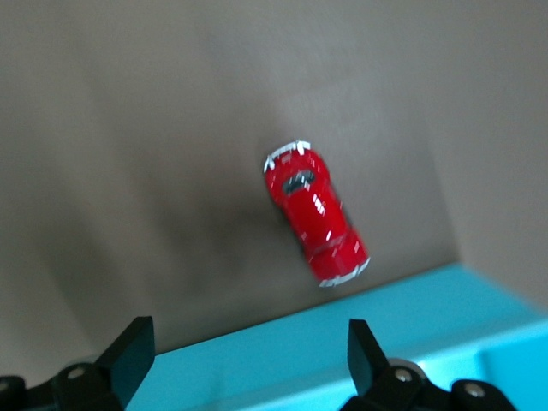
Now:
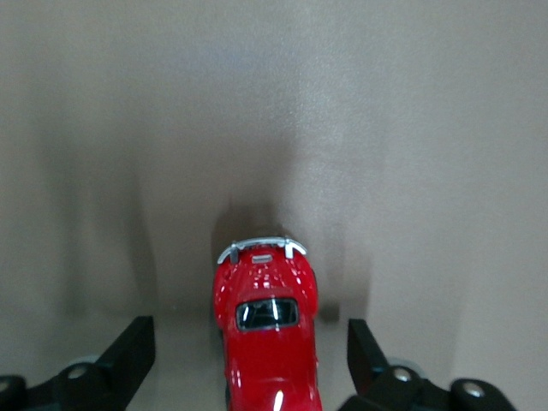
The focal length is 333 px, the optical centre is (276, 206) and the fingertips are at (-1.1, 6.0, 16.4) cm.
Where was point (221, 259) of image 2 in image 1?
[265, 168]
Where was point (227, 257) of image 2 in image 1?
[268, 165]
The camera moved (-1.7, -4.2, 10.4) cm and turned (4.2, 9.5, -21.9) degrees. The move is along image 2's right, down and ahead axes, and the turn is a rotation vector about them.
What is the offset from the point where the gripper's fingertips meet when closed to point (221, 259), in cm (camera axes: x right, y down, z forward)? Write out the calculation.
In image 1: (265, 168)
Lens distortion: small
Without the rotation = (265, 168) rotated by (-4.2, -9.5, 21.9) degrees = (221, 180)
Disparity in y = 180 - 259 = -79 px
Pixels from centre = 180 - 206 = -26 px
Depth = (focal length * move down - pixels from centre * move ahead) / disparity = (333 * (-4.2) - (-26) * 10.4) / (-79) = (-1398.6 - (-270.4)) / (-79) = -1128.2 / (-79) = 14.3 cm
Right of the camera = (x - centre x) * depth / focal length = (221 - 276) * 14.3 / 333 = -2.4 cm
Down from the camera = (y - centre y) * depth / focal length = (259 - 206) * 14.3 / 333 = 2.3 cm
Offset = (right, down, depth) - fingertips = (-2.4, 2.3, 14.3) - (-1.1, 6.0, 16.4) = (-1.3, -3.7, -2.1) cm
If I closed now, would that point be between the fingertips? no
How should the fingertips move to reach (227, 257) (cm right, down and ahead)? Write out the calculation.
In image 1: (268, 165)
Lens distortion: small
Without the rotation = (268, 165) rotated by (-4.2, -9.5, 21.9) degrees = (225, 178)
Disparity in y = 178 - 257 = -79 px
Pixels from centre = 178 - 206 = -28 px
Depth = (focal length * move down - pixels from centre * move ahead) / disparity = (333 * (-4.2) - (-28) * 10.4) / (-79) = (-1398.6 - (-291.2)) / (-79) = -1107.4 / (-79) = 14.0 cm
Right of the camera = (x - centre x) * depth / focal length = (227 - 276) * 14.0 / 333 = -2.1 cm
Down from the camera = (y - centre y) * depth / focal length = (257 - 206) * 14.0 / 333 = 2.1 cm
Offset = (right, down, depth) - fingertips = (-2.1, 2.1, 14.0) - (-1.1, 6.0, 16.4) = (-1.0, -3.9, -2.4) cm
If I closed now, would that point be between the fingertips? no
